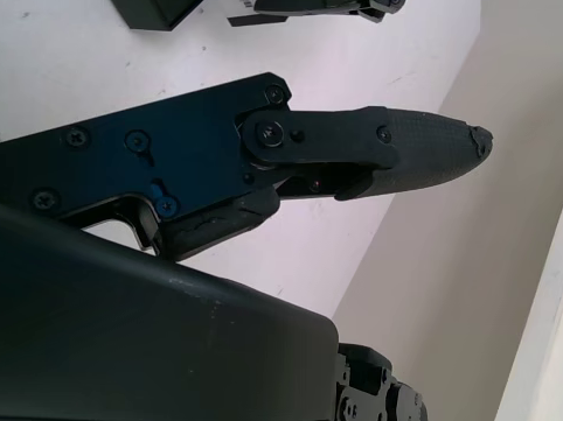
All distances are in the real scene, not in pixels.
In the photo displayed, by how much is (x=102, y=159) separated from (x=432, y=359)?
96.9 centimetres

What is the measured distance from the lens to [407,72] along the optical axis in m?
0.658

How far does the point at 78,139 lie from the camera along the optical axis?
0.252ft

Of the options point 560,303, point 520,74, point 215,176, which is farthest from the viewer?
point 520,74

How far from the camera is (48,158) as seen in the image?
0.075 m

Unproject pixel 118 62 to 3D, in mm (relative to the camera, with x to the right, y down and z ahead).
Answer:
(-98, -90, 281)

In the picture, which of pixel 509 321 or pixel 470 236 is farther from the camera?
pixel 470 236

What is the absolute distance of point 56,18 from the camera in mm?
243

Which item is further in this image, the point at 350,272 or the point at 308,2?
the point at 350,272

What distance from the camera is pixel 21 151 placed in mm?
73

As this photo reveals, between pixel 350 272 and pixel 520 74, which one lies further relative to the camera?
pixel 520 74

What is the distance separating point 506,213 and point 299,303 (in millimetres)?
662

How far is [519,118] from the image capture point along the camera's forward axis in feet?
3.703

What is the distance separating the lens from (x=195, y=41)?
0.324 meters

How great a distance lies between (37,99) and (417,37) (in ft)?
1.815

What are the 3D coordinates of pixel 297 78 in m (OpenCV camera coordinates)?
(0.015, -0.127, 0.440)

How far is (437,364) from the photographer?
0.922 m

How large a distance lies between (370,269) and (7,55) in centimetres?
89.2

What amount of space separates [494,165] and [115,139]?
3.808 ft

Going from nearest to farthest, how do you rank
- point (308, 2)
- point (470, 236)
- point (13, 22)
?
point (13, 22), point (308, 2), point (470, 236)

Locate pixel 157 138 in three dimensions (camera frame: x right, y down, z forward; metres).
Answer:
(-0.022, -0.013, 0.082)

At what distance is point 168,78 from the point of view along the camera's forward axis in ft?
1.035

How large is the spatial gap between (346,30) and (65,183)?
46.3cm
